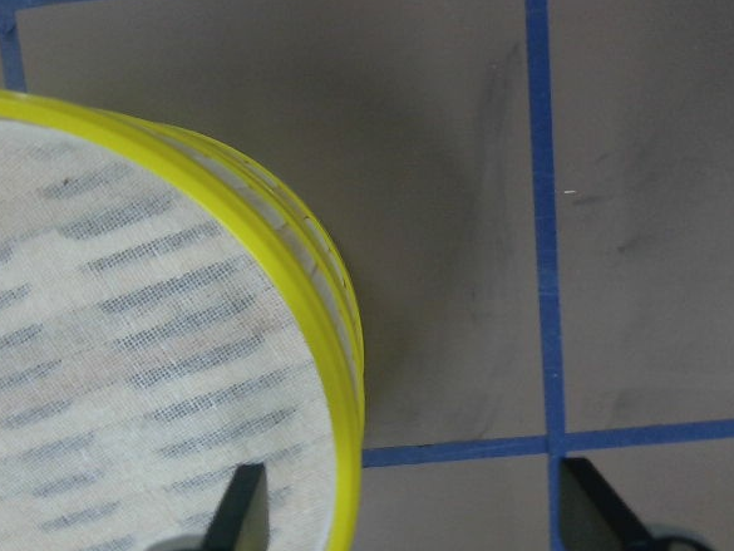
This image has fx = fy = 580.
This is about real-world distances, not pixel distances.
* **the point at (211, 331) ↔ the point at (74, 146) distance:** 7.4 cm.
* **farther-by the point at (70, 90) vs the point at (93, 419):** 6.5 cm.
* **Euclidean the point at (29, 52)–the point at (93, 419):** 17.7 cm.
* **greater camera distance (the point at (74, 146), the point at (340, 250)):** The point at (340, 250).
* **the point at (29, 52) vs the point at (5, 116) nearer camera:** The point at (5, 116).
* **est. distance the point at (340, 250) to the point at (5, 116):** 15.2 cm.
